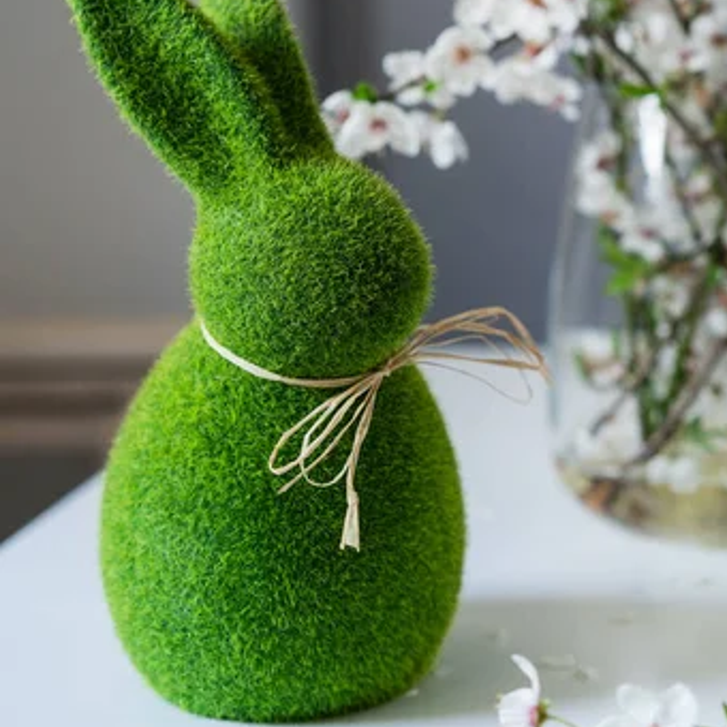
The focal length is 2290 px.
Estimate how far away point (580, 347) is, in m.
0.74
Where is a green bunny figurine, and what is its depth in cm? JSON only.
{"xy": [285, 313], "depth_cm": 54.3}
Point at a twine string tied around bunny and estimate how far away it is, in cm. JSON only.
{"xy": [362, 396], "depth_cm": 56.6}
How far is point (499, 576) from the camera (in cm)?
69.4
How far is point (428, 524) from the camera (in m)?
0.57
